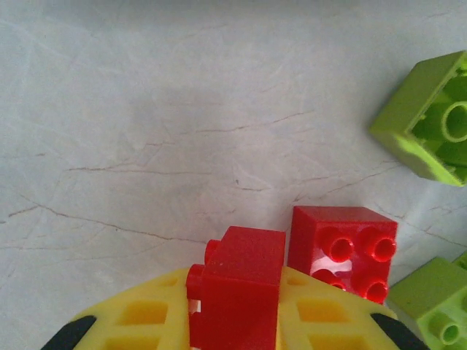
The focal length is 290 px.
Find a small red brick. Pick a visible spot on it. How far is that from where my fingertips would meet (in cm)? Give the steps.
Where the fingertips would meet: pixel (231, 284), depth ≈ 9.3 cm
Small red brick: pixel (244, 273), depth ≈ 6.9 cm
Ahead = object depth − fingertip depth = 6.9 − 9.3 = -2.4 cm
Right of the fingertips ≈ 0.3 cm
Down from the fingertips ≈ -1.1 cm
Total distance = √(ahead² + right² + down²) = √((-2.4)² + 0.3² + (-1.1)²) = 2.7 cm
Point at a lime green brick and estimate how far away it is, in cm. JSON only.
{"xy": [430, 124], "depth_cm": 9.4}
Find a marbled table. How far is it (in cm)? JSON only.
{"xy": [147, 109], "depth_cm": 9.6}
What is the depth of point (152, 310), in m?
0.07
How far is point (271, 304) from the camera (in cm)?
6.6
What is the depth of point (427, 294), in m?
0.12
